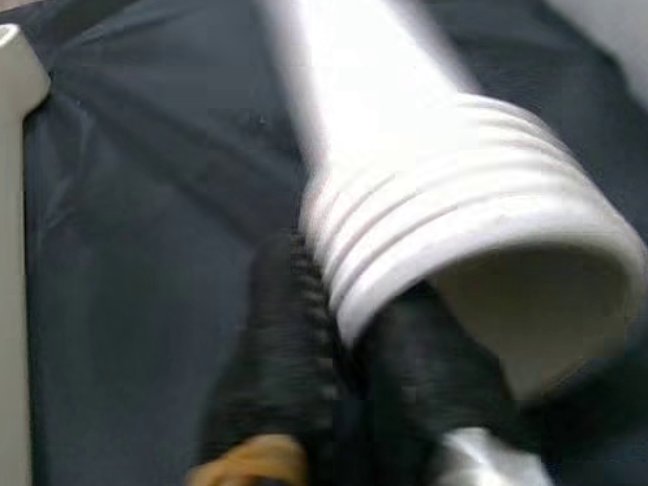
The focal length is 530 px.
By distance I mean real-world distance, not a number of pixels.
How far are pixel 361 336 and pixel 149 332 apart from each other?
0.351ft

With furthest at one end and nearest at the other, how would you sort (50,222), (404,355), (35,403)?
(50,222), (35,403), (404,355)

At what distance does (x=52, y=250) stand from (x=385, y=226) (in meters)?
0.178

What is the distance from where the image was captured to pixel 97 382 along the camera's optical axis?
0.483 feet

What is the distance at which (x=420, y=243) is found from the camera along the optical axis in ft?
0.209

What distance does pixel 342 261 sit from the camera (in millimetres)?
70

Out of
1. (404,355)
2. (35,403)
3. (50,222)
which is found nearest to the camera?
(404,355)

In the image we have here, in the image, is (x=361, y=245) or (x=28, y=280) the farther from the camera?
(x=28, y=280)

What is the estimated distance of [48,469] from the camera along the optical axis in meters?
0.129

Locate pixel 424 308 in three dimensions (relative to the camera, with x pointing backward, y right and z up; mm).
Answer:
(-64, 12, -8)

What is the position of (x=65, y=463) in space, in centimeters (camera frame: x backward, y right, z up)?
(-13.0, -6.6, -5.6)

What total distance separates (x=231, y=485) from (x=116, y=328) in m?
0.115

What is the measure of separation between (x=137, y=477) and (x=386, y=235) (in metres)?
0.095

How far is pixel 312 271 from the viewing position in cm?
7.3

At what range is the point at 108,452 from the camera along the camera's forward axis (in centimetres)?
12.9

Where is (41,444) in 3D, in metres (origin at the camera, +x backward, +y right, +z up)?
(-0.135, -0.075, -0.054)

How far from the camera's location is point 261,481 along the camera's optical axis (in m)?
0.060

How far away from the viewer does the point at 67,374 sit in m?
0.152

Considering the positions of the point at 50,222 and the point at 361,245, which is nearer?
the point at 361,245

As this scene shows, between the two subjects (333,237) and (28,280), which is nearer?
(333,237)

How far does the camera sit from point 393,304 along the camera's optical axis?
2.55 inches

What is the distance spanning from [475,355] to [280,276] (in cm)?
2.6
